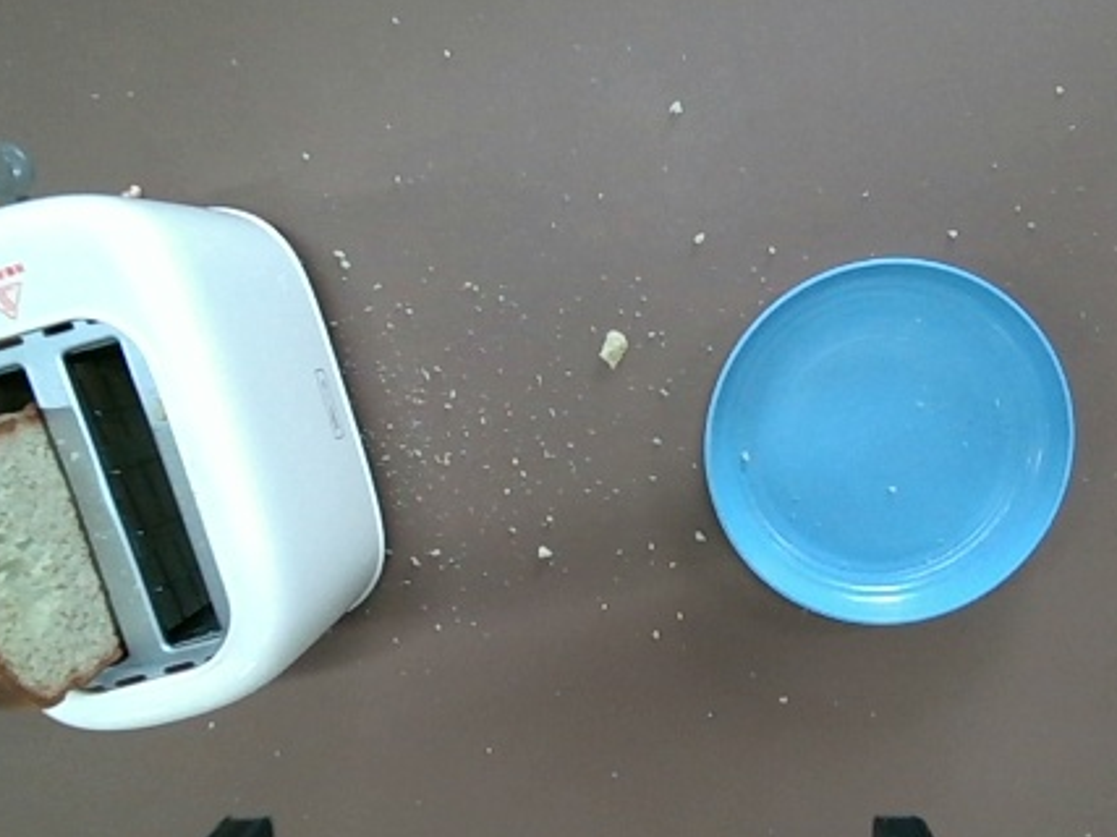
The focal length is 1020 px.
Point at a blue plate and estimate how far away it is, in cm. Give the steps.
Pixel: (890, 411)
Opposite edges: (722, 525), (1054, 359)
Size in pixels = √((1054 - 722)² + (525 - 359)²) = 371 px
Physical size ≈ 19.7 cm
Distance = focal length · physical size / size in pixels = 1020 · 19.7 / 371 = 54.2 cm
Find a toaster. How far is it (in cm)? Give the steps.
Pixel: (158, 325)
Opposite edges: (52, 196), (232, 698)
Size in pixels = √((232 - 52)² + (698 - 196)²) = 533 px
Physical size ≈ 21.4 cm
Distance = focal length · physical size / size in pixels = 1020 · 21.4 / 533 = 41.0 cm
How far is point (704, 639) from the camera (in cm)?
58.4
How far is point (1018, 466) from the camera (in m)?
0.555
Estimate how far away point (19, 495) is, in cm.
38.4
